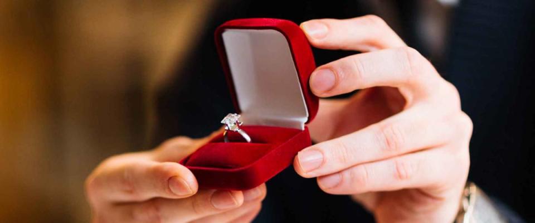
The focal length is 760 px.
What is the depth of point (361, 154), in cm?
34.0
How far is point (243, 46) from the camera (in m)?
0.36
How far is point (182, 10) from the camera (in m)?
0.42
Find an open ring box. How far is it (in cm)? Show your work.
Position in the image: (260, 103)
Endpoints: (238, 189), (280, 20)
Size in pixels = √((280 - 238)² + (189 - 20)²) = 174 px
Actual size ≈ 8.0 cm
Distance = focal length · actual size / size in pixels = 760 · 8.0 / 174 = 34.9 cm
